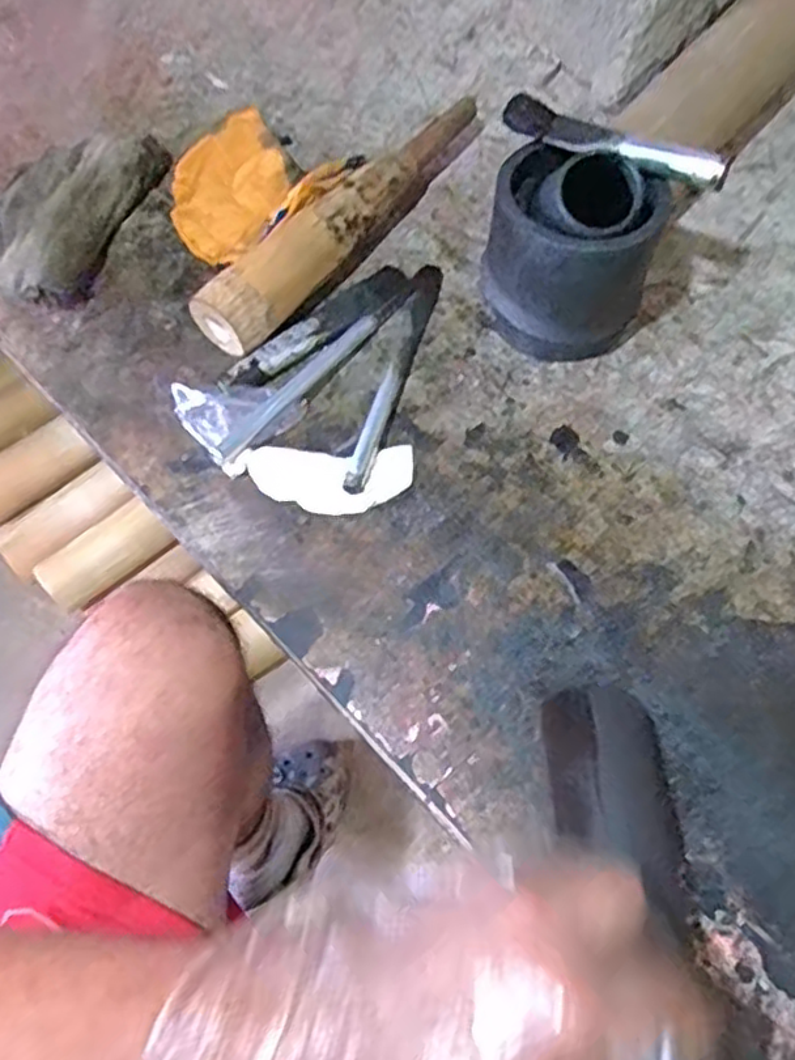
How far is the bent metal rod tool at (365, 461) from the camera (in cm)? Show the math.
Edges: (442, 276), (264, 495)
Actual size parallel to the image plane ≈ 18.8 cm
Size in pixels = √((442 - 264)² + (495 - 276)²) = 282 px
Focal length ≈ 790 px
Distance = focal length × actual size / size in pixels = 790 × 18.8 / 282 = 52.7 cm
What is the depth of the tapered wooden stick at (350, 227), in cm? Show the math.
Edges: (204, 338), (477, 112)
Actual size parallel to the image plane ≈ 25.4 cm
Size in pixels = √((477 - 204)² + (338 - 112)²) = 354 px
Distance = focal length × actual size / size in pixels = 790 × 25.4 / 354 = 56.7 cm
